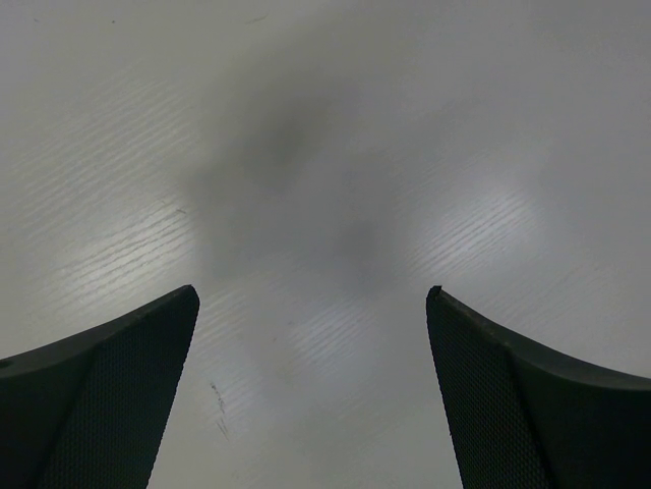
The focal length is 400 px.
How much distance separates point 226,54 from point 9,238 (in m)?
0.167

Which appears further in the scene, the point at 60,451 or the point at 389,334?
the point at 389,334

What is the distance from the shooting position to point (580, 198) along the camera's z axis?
30.1 centimetres

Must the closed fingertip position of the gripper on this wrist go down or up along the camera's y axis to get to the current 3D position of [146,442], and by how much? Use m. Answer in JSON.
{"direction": "down", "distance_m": 0.036}

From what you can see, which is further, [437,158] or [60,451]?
[437,158]

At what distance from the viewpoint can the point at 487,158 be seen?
0.279 m

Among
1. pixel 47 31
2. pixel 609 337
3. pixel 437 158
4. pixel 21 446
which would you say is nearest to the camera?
pixel 21 446

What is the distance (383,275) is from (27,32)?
0.252 m

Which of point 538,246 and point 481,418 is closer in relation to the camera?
point 481,418

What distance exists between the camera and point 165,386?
118 millimetres

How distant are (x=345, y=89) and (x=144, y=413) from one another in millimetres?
213

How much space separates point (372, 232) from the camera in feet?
0.891

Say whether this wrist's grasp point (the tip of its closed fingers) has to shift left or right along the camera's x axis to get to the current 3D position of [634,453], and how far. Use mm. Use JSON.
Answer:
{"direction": "right", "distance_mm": 47}

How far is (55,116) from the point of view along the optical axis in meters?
0.221

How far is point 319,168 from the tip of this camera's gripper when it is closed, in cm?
12.6

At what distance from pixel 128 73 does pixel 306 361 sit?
21.3cm

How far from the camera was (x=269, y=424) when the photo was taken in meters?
0.284

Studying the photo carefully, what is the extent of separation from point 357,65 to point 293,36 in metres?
0.043

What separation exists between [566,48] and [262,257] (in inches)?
10.04

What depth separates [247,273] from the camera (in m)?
0.260

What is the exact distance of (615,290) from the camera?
325 mm

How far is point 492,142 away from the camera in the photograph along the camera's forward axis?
10.92 inches

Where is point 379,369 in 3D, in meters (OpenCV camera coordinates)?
(0.038, 0.090, 0.294)

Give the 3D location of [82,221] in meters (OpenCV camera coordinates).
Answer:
(-0.147, -0.015, 0.234)

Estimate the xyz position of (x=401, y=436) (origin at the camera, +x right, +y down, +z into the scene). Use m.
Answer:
(0.057, 0.148, 0.310)

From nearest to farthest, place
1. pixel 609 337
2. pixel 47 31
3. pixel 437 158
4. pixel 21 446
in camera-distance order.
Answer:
1. pixel 21 446
2. pixel 47 31
3. pixel 437 158
4. pixel 609 337

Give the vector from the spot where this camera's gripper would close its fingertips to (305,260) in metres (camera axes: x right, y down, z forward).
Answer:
(-0.009, -0.008, 0.116)
